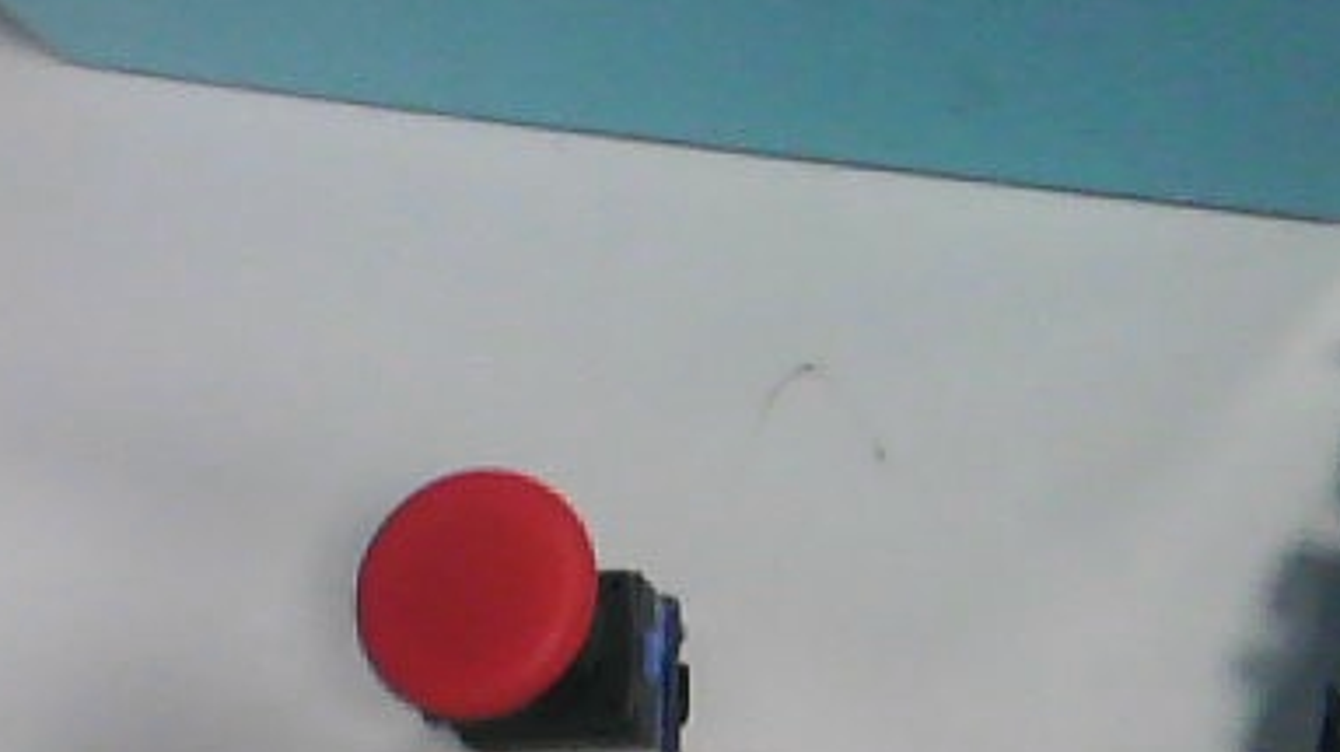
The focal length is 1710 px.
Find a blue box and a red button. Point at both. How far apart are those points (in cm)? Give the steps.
Blue box: pixel (1173, 12), depth ≈ 24.3 cm
Red button: pixel (481, 582), depth ≈ 25.2 cm
Offset across the image ≈ 12.7 cm
Depth offset = 25.2 - 24.3 = 0.9 cm
Distance = √(offset across the image² + depth offset²) = √(12.7² + 0.9²) = 12.7 cm
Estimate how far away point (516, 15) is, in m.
0.299
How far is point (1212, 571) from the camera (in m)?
0.292
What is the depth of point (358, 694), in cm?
33.0
